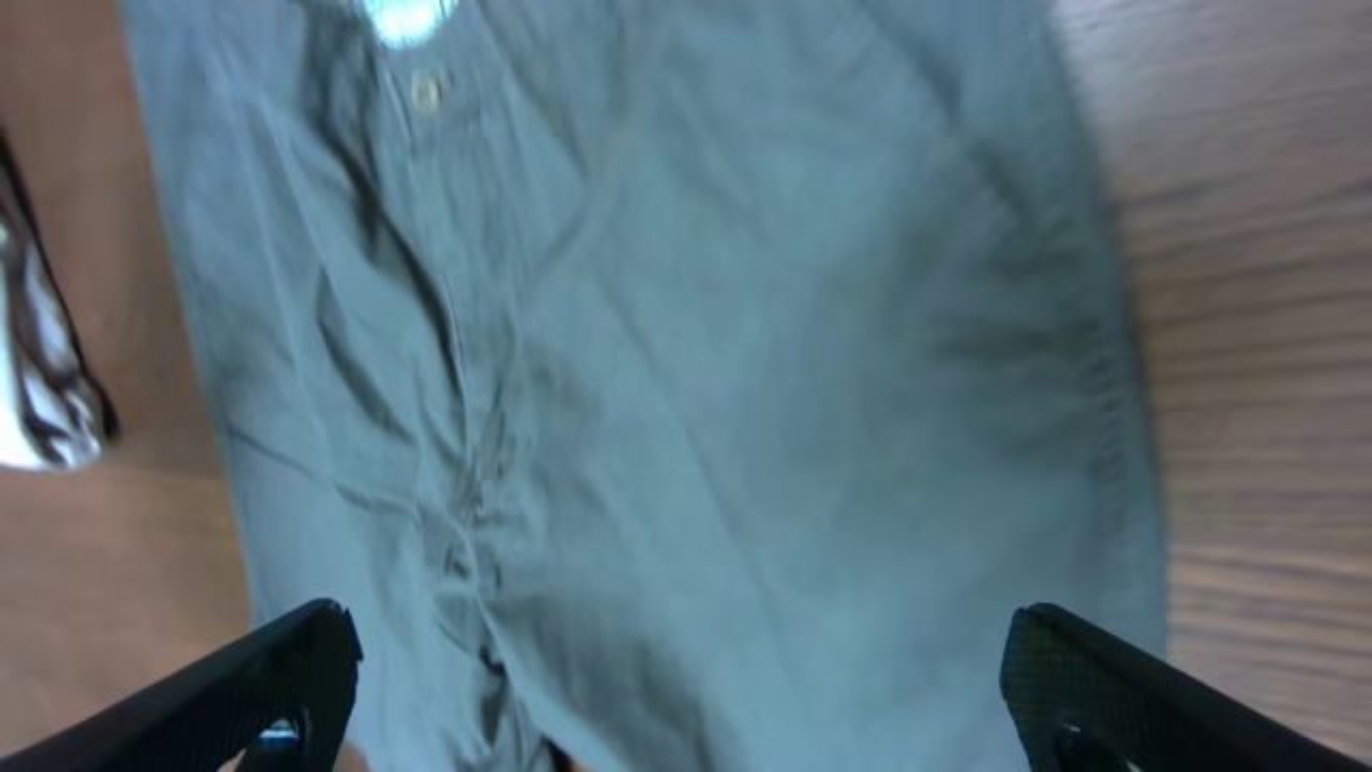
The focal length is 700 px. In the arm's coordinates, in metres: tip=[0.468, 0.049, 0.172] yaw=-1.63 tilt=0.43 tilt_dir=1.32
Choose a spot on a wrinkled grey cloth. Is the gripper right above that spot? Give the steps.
Wrinkled grey cloth: pixel (650, 271)
Going straight down, the gripper lands at: (888, 321)
Gap right in the image ≈ -0.097 m
Gap up in the image ≈ 0.009 m
Image right, in the arm's axes = (cos(yaw), sin(yaw)) = (cos(-1.63), sin(-1.63)) = (-0.059, -0.998)
Image up, in the arm's axes = (-sin(yaw), cos(yaw)) = (0.998, -0.059)
Move = gap right · image right + gap up · image up = -0.097 · (-0.059, -0.998) + 0.009 · (0.998, -0.059) = (0.015, 0.096) m
Target = tip + move = (0.468, 0.049) + (0.015, 0.096) = (0.483, 0.145) m
Length of the move = √(0.015² + 0.096²) = 0.097 m
Lined up (within 0.02 m)? 0.097 ≥ 0.02, so no
